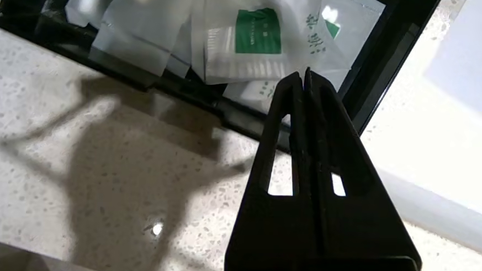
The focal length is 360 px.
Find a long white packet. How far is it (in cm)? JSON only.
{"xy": [259, 39], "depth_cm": 21.9}
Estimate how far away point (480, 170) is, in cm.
46.9
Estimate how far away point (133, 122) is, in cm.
24.5
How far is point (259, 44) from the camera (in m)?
0.220
